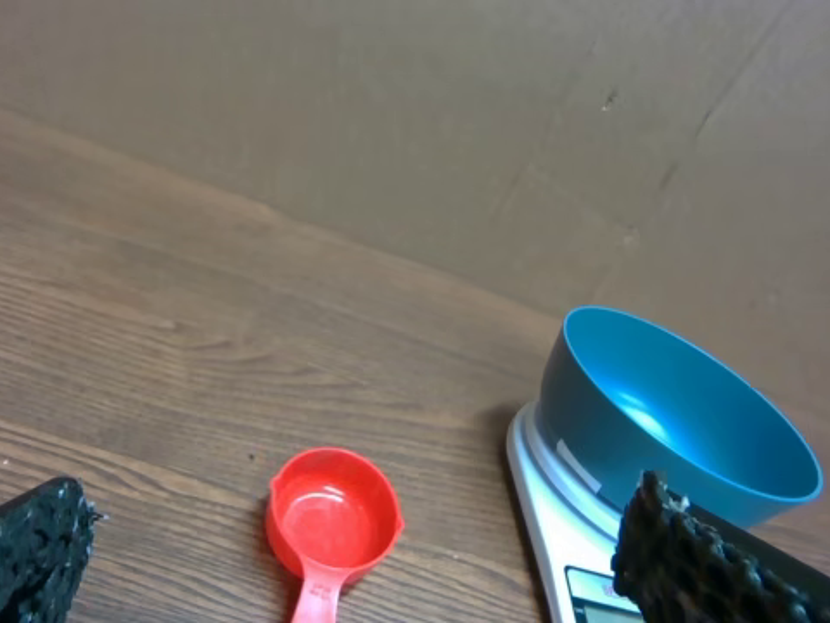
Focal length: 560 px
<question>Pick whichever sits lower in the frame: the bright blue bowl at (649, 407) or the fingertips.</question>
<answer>In the frame, the fingertips appear lower than the bright blue bowl at (649, 407).</answer>
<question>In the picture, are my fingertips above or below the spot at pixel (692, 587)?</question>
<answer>In the picture, the fingertips are above the spot at pixel (692, 587).</answer>
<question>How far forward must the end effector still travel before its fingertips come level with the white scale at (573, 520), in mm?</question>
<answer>I'd say 175 millimeters.</answer>
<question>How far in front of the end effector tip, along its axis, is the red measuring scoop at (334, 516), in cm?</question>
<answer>Looks like 13 centimeters.</answer>
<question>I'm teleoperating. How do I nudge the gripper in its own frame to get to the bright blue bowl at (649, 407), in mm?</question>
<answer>It's 216 millimeters right, 180 millimeters down and 280 millimeters forward.</answer>
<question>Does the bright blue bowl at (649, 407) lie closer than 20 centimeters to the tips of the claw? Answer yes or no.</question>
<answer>No.</answer>
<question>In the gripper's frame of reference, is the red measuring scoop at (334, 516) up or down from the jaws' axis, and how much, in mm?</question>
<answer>You'd move 141 millimeters down.</answer>
